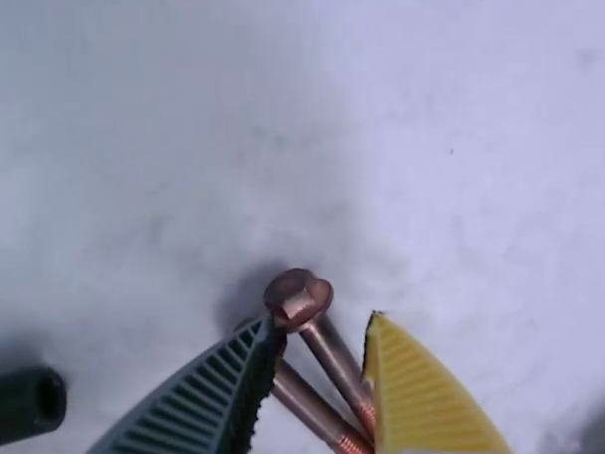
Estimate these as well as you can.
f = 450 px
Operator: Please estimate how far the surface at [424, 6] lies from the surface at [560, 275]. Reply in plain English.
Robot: Going straight from the surface at [424, 6] to the surface at [560, 275] covers 3.9 inches.
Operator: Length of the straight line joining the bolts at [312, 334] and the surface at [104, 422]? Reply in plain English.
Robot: Straight-line distance, the bolts at [312, 334] to the surface at [104, 422]: 2.9 inches.
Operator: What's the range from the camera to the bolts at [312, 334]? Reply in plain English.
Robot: Measured from the camera, the bolts at [312, 334] are 5.3 inches away.
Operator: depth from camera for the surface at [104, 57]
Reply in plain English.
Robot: The picture puts the surface at [104, 57] at a depth of 4.6 inches.
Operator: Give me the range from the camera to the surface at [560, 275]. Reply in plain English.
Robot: The picture puts the surface at [560, 275] at a depth of 6.1 inches.
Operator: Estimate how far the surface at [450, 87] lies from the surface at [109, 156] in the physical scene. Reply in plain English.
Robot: A straight line from the surface at [109, 156] to the surface at [450, 87] would be 3.9 inches long.
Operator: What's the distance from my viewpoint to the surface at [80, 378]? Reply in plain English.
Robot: The distance between the lens and the surface at [80, 378] is 5.4 inches.
